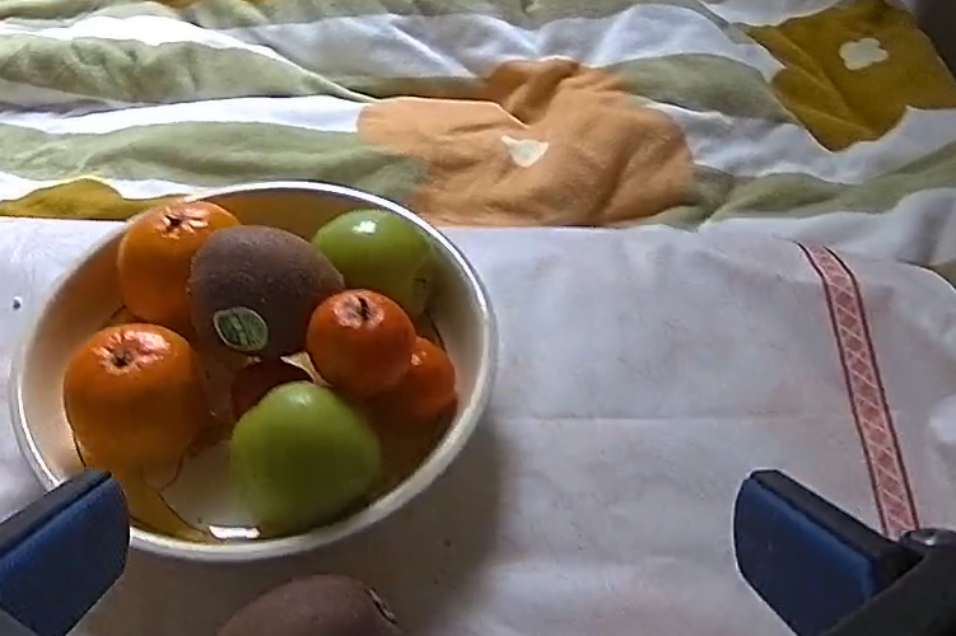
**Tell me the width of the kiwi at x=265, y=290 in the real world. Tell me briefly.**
Close to 53 millimeters.

